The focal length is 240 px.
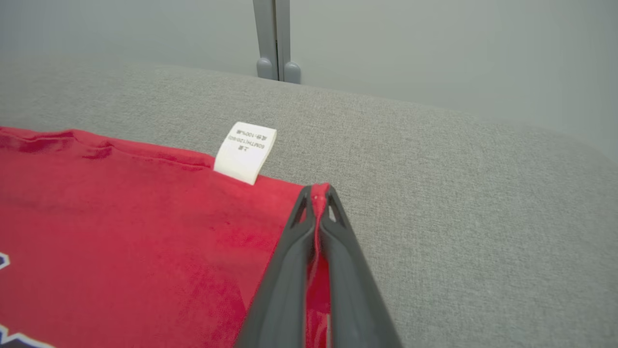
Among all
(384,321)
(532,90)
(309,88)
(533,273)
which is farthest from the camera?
(532,90)

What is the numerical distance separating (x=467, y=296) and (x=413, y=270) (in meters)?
0.037

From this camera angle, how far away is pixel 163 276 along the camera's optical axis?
14.2 cm

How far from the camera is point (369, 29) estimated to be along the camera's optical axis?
47.1 cm

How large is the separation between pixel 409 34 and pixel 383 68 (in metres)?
0.083

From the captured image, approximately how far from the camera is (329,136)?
9.14 inches

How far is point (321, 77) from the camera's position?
22.62 inches

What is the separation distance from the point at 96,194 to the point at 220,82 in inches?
6.95

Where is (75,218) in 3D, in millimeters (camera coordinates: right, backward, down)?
(-163, -161, 32)

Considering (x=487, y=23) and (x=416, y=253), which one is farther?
(x=487, y=23)

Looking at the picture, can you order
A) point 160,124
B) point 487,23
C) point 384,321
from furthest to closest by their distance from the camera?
point 487,23 > point 160,124 > point 384,321

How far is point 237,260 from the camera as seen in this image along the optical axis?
0.145 meters

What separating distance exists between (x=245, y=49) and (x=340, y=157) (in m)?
0.480

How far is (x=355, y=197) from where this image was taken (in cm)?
18.9

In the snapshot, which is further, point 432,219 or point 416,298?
point 432,219

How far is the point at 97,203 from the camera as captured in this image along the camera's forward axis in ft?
0.548

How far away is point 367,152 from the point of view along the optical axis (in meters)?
0.222

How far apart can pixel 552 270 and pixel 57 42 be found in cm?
113.3

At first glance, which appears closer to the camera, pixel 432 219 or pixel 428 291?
pixel 428 291

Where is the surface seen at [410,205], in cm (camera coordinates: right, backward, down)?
(8.2, -18.9, 2.5)

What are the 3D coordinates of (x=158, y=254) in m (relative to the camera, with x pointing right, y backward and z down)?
(-0.095, -0.149, 0.052)

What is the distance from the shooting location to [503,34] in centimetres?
42.1

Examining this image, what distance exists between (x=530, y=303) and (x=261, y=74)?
0.612 meters
